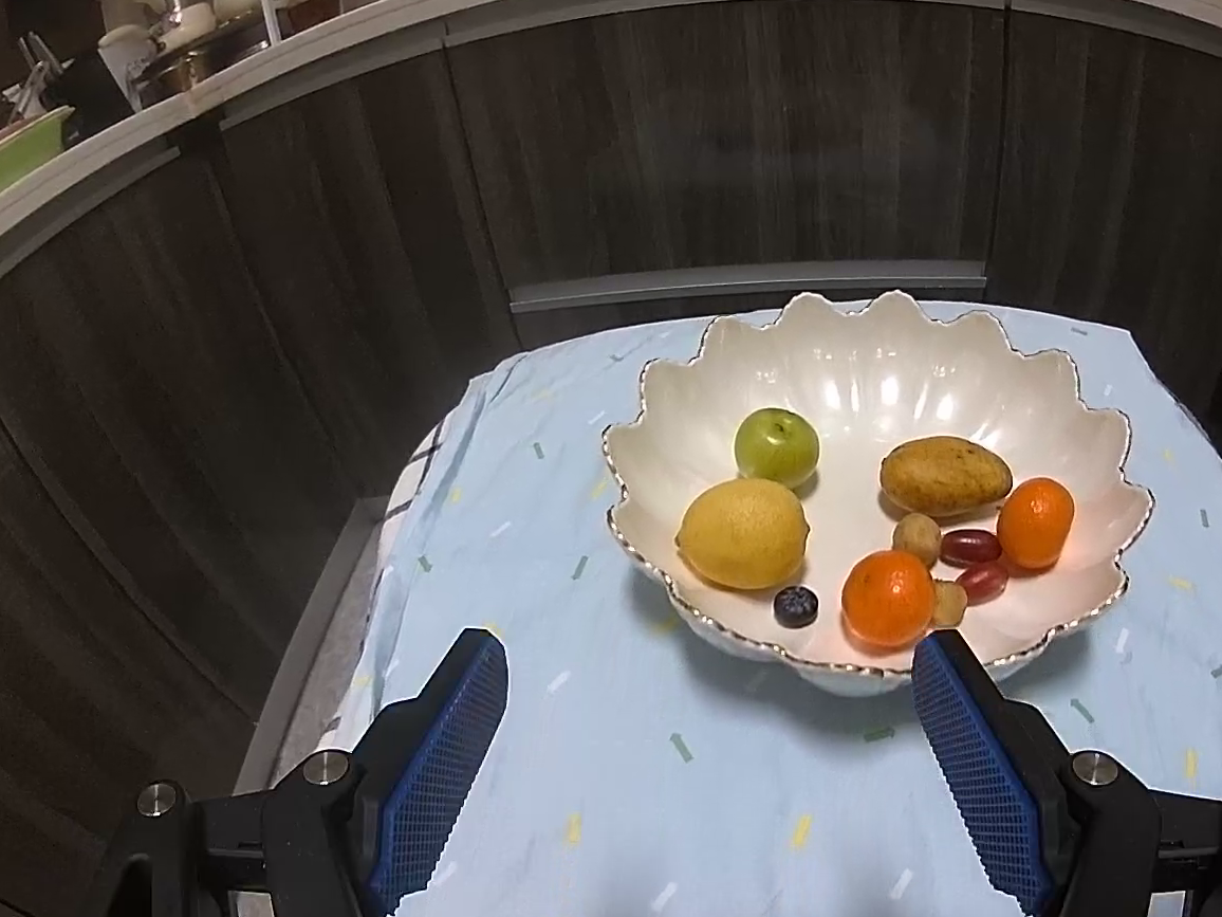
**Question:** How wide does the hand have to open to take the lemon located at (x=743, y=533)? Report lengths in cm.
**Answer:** 6.3 cm

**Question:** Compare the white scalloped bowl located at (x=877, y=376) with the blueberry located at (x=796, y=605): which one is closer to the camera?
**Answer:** The blueberry

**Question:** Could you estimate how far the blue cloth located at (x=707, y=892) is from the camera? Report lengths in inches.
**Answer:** 8.7 in

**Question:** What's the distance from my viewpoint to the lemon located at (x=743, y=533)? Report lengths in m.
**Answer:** 0.306 m

